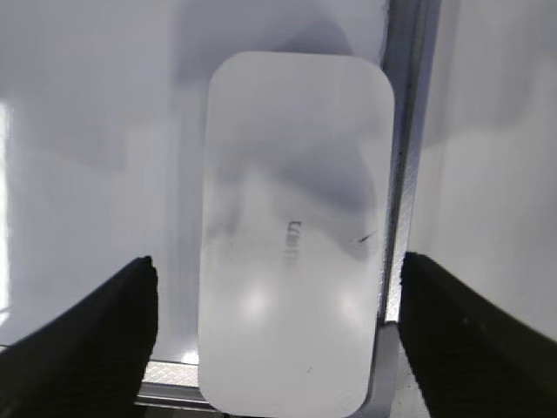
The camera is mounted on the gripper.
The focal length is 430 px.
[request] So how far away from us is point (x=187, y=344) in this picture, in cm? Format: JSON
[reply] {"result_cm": 18.5}
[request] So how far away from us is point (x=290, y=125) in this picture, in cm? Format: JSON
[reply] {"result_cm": 14.1}
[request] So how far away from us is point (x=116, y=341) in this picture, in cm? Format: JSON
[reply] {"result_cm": 9.1}
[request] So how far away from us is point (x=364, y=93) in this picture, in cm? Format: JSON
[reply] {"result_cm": 14.1}
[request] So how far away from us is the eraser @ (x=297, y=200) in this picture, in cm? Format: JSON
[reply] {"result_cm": 14.1}
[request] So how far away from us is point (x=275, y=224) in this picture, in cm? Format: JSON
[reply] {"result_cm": 14.2}
